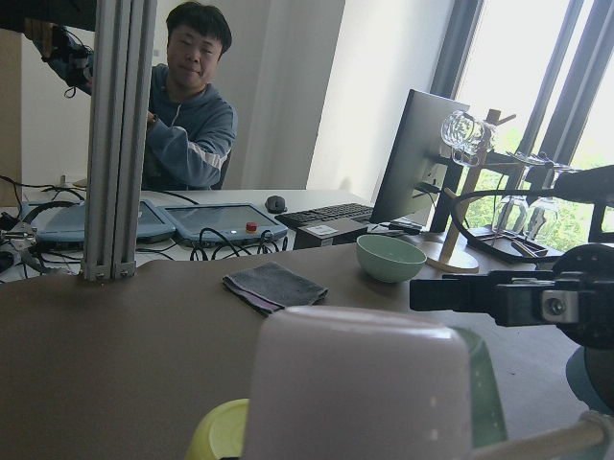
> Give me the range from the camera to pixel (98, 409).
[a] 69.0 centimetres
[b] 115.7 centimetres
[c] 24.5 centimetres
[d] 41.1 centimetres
[d]
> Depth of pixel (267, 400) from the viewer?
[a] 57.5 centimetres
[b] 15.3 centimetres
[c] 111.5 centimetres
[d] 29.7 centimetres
[b]
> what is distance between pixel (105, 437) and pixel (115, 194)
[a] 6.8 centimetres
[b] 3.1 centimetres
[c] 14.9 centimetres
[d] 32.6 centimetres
[d]
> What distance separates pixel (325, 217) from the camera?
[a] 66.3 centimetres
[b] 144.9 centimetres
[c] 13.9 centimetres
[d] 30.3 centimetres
[b]
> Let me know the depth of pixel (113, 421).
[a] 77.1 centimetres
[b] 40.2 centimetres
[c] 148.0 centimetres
[b]
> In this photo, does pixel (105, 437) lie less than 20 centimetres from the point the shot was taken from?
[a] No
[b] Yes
[a]
